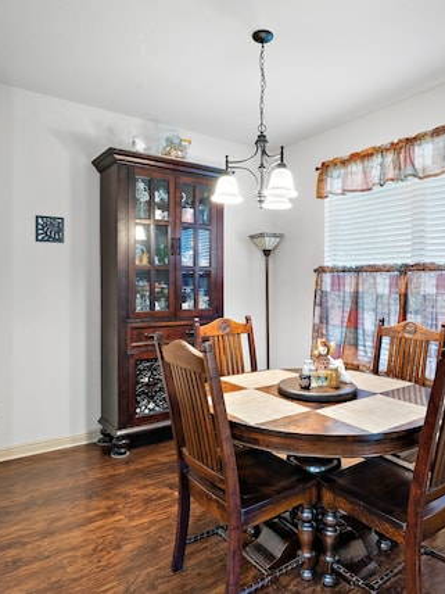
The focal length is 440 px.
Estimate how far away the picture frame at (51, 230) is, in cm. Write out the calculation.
Opposite edges: (34, 228), (64, 228)
Real size ≈ 22.4 cm
Size in the image = 64 - 34 = 30 px
Distance = focal length * real size / size in the image = 440 * 22.4 / 30 = 328.5 cm
